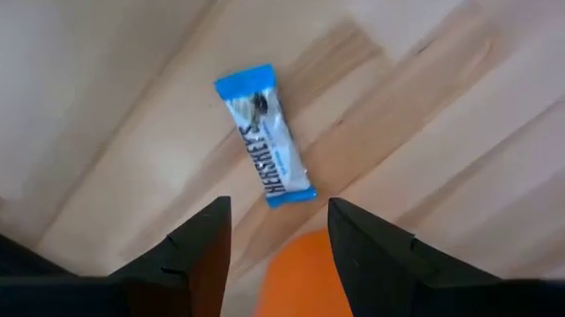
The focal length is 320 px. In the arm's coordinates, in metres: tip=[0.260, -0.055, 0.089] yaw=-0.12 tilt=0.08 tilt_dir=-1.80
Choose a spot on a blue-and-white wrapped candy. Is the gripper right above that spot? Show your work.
Blue-and-white wrapped candy: pixel (264, 151)
Where the gripper would land: (270, 127)
Gap right in the picture ~ -0.004 m
Gap up in the picture ~ -0.017 m
Picture right, in the arm's axes = (cos(yaw), sin(yaw)) = (cos(-0.12), sin(-0.12)) = (0.993, -0.120)
Picture up, in the arm's axes = (-sin(yaw), cos(yaw)) = (0.120, 0.993)
Move = gap right * picture right + gap up * picture up = -0.004 * (0.993, -0.120) + (-0.017) * (0.120, 0.993) = (-0.006, -0.016) m
New position = tip + move = (0.260, -0.055) + (-0.006, -0.016) = (0.254, -0.071) m
Distance to move = sqrt((-0.006)**2 + (-0.016)**2) = 0.017 m
Lined up (within 0.02 m)? 0.017 < 0.02, so yes
